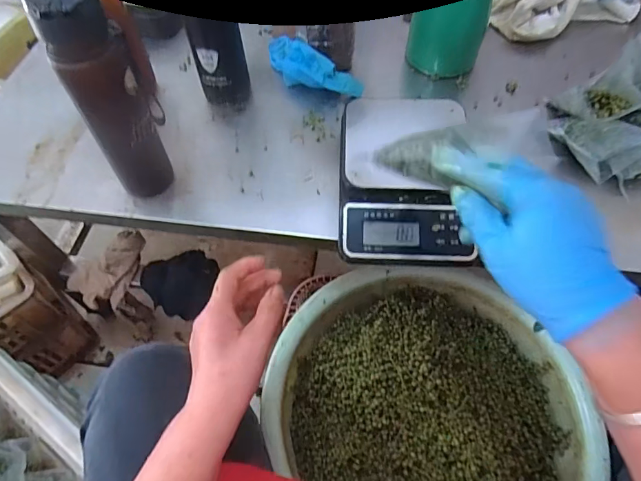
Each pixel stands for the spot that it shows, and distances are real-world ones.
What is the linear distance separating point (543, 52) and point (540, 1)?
8.4cm

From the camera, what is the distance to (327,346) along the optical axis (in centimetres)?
55.2

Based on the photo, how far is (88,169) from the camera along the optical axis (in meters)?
0.550

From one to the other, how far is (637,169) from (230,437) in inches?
19.93

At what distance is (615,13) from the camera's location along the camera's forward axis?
2.249ft

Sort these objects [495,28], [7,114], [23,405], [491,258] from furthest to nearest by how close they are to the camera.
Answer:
[495,28]
[7,114]
[23,405]
[491,258]

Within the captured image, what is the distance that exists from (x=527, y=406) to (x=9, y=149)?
755 millimetres

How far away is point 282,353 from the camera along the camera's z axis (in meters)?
0.533

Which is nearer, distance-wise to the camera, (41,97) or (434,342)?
(434,342)

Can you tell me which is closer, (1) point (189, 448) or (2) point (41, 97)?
(1) point (189, 448)

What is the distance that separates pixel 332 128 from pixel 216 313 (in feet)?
1.089

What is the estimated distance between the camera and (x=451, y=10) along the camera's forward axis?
59.0 cm

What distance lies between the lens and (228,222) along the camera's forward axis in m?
0.504

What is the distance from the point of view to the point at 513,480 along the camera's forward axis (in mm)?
469

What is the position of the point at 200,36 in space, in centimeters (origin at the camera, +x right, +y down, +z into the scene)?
(-15.1, -25.5, 53.8)

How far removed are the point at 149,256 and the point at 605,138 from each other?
890 millimetres

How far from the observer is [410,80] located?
25.44 inches

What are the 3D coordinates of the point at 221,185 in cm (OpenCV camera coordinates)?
(-12.2, -6.8, 53.1)

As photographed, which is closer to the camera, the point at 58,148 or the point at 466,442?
the point at 466,442

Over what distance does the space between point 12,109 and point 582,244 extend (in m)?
0.710

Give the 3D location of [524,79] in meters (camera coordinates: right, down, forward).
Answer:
(0.299, -0.235, 0.627)

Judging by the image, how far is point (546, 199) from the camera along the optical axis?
0.257 m

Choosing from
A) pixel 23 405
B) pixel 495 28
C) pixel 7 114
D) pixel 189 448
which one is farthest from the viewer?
pixel 495 28
